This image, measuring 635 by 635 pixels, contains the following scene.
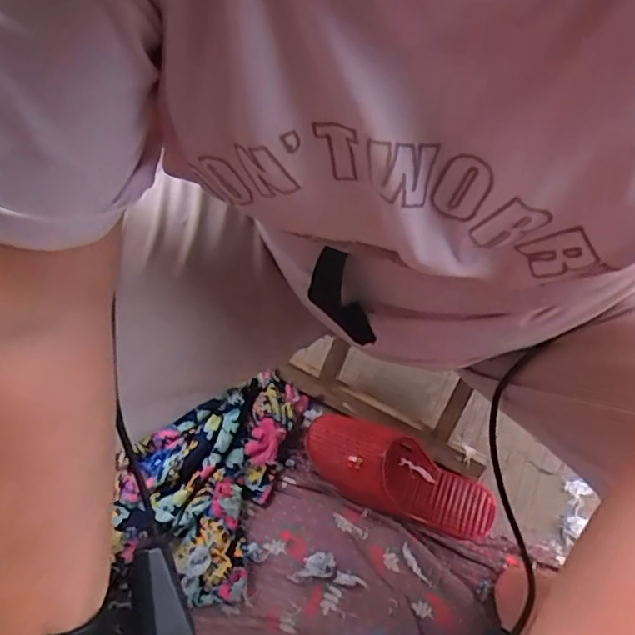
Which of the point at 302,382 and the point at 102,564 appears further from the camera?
the point at 302,382

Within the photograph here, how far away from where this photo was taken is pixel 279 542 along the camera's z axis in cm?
70.1

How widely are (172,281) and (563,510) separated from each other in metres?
0.564

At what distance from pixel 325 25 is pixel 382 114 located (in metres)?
0.040

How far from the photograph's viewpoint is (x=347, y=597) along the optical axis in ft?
2.200

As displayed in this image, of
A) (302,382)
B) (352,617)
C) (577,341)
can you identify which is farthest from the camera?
(302,382)

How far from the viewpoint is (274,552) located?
2.282 ft

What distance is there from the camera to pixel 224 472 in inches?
27.97

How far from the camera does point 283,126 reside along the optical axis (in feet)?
0.826

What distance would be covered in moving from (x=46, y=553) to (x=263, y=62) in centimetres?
25.5

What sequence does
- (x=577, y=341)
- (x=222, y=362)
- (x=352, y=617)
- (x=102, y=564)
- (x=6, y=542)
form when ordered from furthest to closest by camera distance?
(x=352, y=617) → (x=222, y=362) → (x=577, y=341) → (x=102, y=564) → (x=6, y=542)

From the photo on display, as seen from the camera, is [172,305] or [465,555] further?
[465,555]

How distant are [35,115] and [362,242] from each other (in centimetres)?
15.4

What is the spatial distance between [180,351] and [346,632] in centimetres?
42.3

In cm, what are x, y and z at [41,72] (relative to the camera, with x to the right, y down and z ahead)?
(-10.3, -9.1, 22.3)

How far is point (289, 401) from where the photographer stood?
2.483 feet

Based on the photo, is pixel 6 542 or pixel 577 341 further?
pixel 577 341

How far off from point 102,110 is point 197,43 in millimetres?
48

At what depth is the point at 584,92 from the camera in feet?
0.685

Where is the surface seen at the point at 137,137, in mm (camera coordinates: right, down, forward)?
(-82, -82, 273)

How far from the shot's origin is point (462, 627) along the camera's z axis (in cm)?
64.8

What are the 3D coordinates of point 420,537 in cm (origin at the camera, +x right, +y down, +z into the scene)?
(12.1, 25.8, 70.2)

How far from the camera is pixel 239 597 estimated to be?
0.664m
